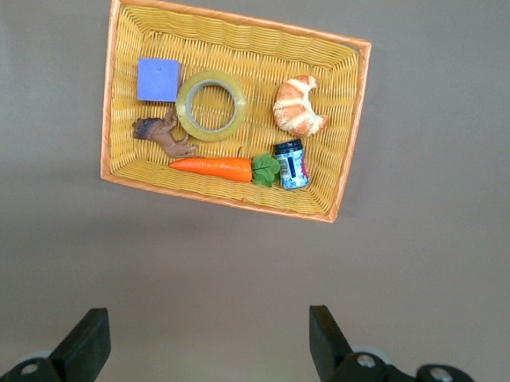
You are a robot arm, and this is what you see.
Suppose a drawer is sized exactly for the tape. Could the purple cube near <158, 76> go in it? Answer: yes
If someone wrote a plus sign in front of their answer for the length of the purple cube near <158, 76> minus the length of the tape, did they err? Answer: yes
